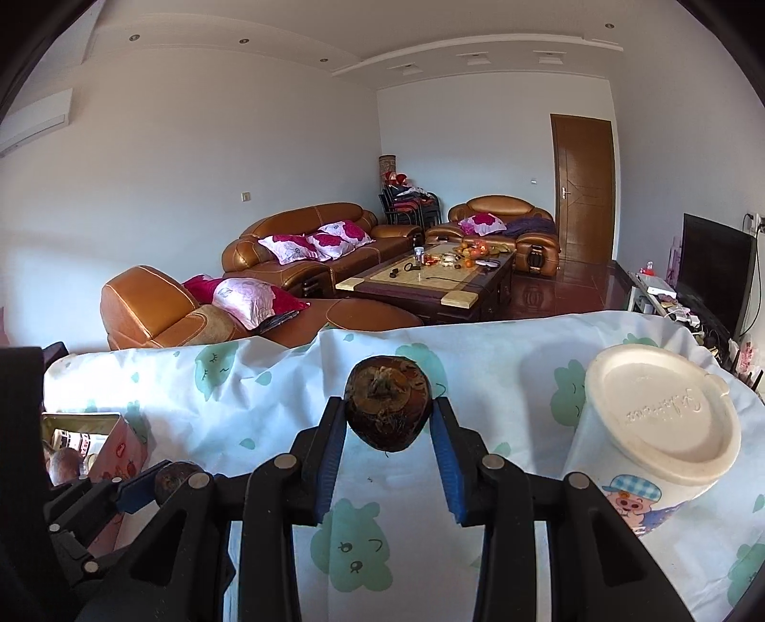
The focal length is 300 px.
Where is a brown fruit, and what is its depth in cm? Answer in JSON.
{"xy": [388, 405], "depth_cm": 11.3}
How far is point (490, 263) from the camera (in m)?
1.791
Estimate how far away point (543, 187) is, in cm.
323.0
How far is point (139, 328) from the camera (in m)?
0.856
